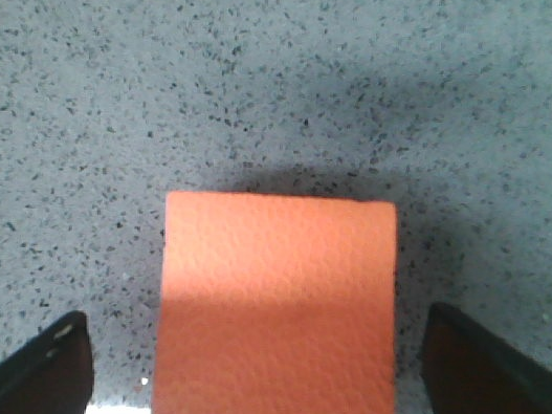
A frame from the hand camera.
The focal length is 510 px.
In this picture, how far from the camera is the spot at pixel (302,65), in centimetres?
20.4

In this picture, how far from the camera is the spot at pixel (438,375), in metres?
0.111

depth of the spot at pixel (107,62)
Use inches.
7.7

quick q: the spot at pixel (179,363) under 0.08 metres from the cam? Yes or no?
no

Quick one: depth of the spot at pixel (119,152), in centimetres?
19.1

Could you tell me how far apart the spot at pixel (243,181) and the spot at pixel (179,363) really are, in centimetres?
8.5

